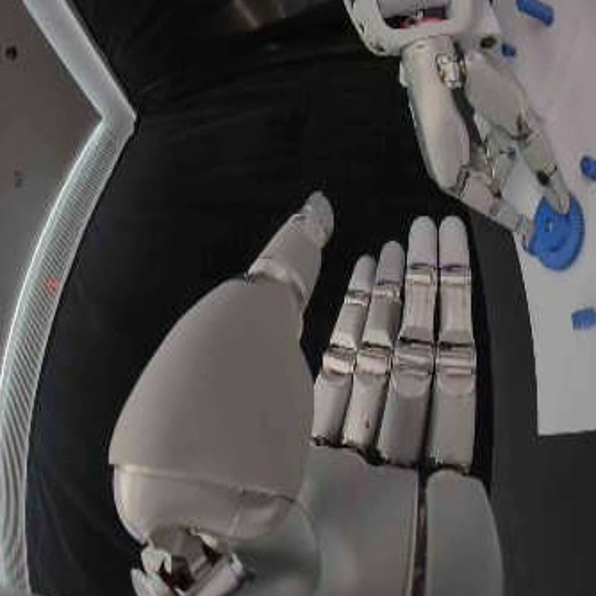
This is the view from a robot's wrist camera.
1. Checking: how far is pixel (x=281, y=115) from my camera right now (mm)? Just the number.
899
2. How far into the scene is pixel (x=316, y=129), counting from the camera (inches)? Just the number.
32.2
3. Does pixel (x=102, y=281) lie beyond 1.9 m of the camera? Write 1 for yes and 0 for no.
0
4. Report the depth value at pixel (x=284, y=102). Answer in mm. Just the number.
929
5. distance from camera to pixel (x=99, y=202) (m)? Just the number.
1.052
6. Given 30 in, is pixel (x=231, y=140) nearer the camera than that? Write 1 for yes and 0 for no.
0
